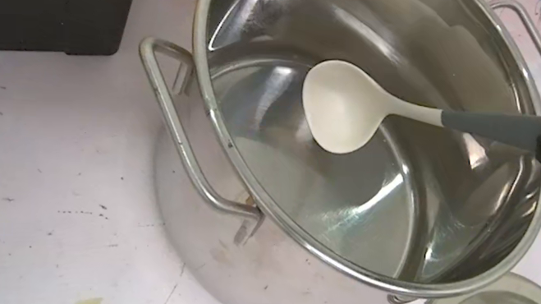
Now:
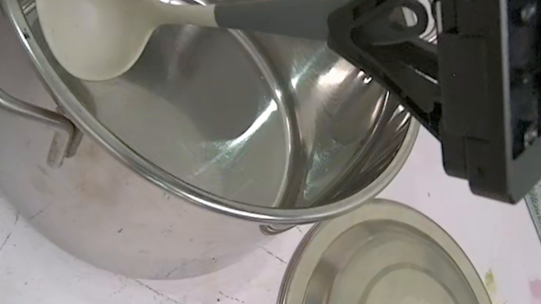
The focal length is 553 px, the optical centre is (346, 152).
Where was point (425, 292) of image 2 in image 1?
out of view
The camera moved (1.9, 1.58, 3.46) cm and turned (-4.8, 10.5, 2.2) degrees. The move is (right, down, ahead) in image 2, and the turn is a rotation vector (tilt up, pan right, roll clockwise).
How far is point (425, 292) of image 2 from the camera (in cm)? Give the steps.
Match in image 1: out of view, so can't triangulate
Estimated depth ≈ 52.3 cm
